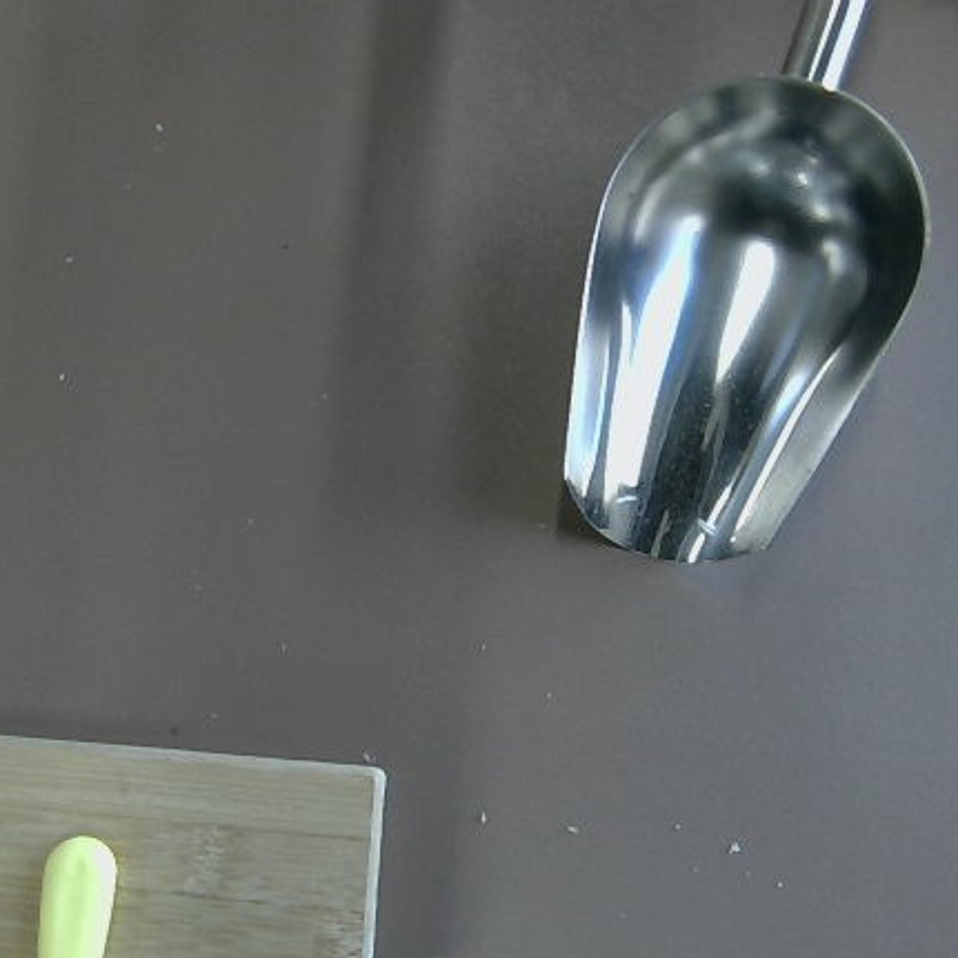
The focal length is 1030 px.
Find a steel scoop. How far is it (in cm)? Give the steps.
Position in the image: (739, 323)
Opposite edges: (592, 249), (907, 306)
Apparent size = sqrt((907 - 592)**2 + (306 - 249)**2) = 320 px
Actual size ~ 9.7 cm
Distance from the camera = focal length * actual size / apparent size = 1030 * 9.7 / 320 = 31.2 cm
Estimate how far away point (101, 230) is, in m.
0.36
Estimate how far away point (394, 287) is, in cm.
35.6
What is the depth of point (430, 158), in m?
0.36
